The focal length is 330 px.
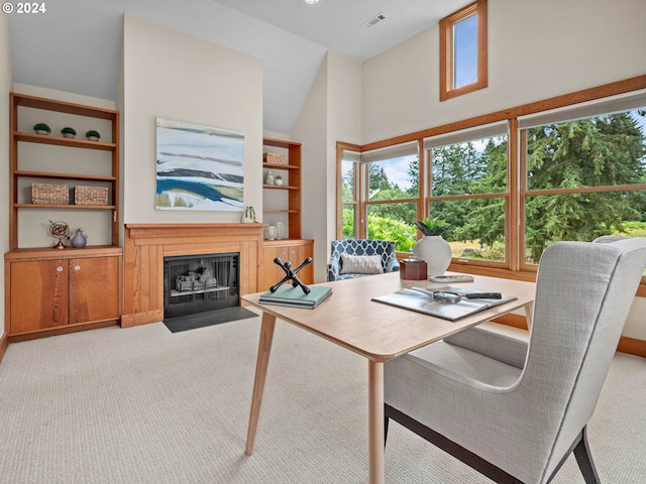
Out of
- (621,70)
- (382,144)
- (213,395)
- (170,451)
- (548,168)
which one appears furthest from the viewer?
(382,144)

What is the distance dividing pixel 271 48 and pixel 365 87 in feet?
4.87

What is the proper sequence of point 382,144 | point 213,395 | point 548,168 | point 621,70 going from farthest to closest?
point 382,144, point 548,168, point 621,70, point 213,395

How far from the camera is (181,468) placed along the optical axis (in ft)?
4.75

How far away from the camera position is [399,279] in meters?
1.83

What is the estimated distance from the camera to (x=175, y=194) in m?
3.70

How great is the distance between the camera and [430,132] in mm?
4109

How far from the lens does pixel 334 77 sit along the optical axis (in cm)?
471

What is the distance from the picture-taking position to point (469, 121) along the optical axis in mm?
3738

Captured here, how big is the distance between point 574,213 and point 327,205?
9.21 ft

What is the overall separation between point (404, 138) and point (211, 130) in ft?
7.99

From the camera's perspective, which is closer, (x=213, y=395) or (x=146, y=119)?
(x=213, y=395)

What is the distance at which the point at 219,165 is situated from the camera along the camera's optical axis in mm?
3986

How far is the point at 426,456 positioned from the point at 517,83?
138 inches

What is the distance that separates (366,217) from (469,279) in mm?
3378

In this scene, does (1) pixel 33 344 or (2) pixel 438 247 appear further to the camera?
(1) pixel 33 344

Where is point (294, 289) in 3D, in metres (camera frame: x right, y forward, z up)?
(-0.12, 1.42, -0.20)

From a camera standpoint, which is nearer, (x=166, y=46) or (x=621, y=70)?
(x=621, y=70)

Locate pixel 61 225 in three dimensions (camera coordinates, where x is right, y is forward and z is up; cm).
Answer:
(-273, 348, 17)

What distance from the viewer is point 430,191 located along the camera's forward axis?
4.28 metres

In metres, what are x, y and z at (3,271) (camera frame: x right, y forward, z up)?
(-2.67, 2.79, -0.25)

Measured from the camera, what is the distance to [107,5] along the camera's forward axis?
10.6ft

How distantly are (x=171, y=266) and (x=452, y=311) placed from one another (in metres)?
3.38
